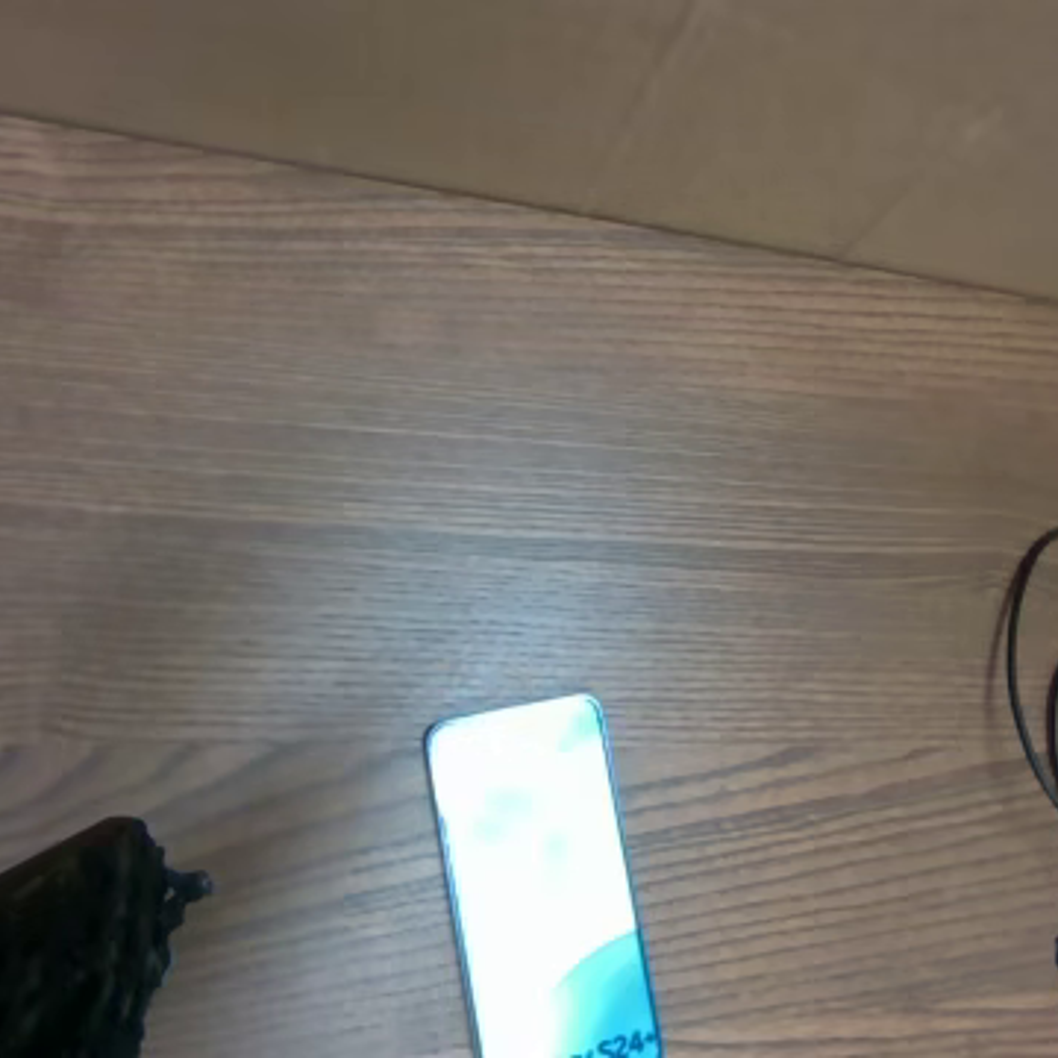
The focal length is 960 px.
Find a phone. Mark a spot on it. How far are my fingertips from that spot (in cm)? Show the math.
Where the fingertips would meet: at (619, 868), depth ≈ 9.5 cm
Phone: at (556, 974), depth ≈ 38.9 cm
Ahead = object depth − fingertip depth = 38.9 − 9.5 = 29.4 cm
Right of the fingertips ≈ -2.8 cm
Down from the fingertips ≈ 14.7 cm
Total distance = √(ahead² + right² + down²) = √(29.4² + (-2.8)² + 14.7²) = 33.0 cm
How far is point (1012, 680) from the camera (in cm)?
50.0
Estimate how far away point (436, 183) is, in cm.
44.6
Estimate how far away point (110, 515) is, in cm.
37.7
